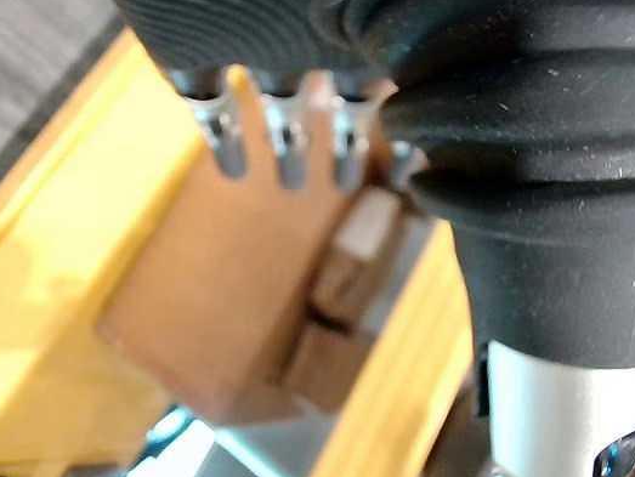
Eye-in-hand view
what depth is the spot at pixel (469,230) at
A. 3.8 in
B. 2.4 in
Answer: B
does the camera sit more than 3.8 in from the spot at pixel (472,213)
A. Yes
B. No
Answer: B
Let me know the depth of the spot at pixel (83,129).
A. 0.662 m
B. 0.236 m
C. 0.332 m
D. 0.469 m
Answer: D
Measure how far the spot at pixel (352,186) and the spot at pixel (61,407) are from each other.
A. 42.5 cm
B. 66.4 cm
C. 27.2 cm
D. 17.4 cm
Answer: B
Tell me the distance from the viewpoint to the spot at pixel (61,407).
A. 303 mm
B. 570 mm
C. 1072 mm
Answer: B
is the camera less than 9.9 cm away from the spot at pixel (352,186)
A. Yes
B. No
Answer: B
